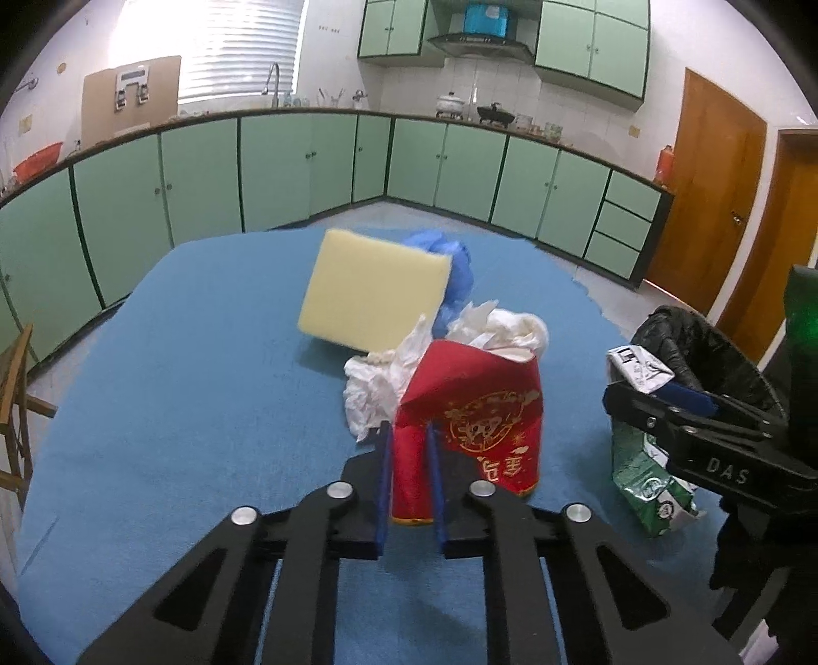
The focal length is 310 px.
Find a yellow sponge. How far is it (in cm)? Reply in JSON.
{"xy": [372, 291], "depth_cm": 20.2}
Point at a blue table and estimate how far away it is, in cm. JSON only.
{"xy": [179, 358], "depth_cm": 20.0}
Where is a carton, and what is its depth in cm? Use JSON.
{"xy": [650, 485], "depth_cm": 13.2}
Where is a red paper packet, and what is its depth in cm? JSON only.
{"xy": [480, 409], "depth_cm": 12.9}
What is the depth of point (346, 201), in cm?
204.4
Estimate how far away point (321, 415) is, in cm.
18.5
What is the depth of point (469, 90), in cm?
194.5
